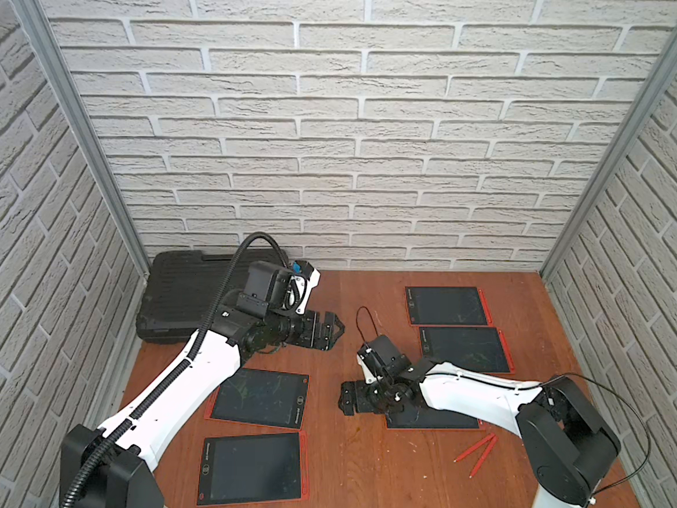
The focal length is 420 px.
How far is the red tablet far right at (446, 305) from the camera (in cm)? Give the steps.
Endpoints: (406, 305), (487, 305)
Actual size ~ 22.4 cm
Size in pixels = 487 - 406 = 81 px
Depth = focal length * actual size / size in pixels = 420 * 22.4 / 81 = 116.1 cm
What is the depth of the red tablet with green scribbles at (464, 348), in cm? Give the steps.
Endpoints: (420, 348), (509, 348)
Actual size ~ 22.7 cm
Size in pixels = 509 - 420 = 89 px
Depth = focal length * actual size / size in pixels = 420 * 22.7 / 89 = 107.1 cm
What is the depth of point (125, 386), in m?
0.992
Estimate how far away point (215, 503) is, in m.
0.834
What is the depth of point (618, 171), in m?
0.976
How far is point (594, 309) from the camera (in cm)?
106.1
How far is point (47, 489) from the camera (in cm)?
84.2
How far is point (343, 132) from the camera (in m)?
0.949
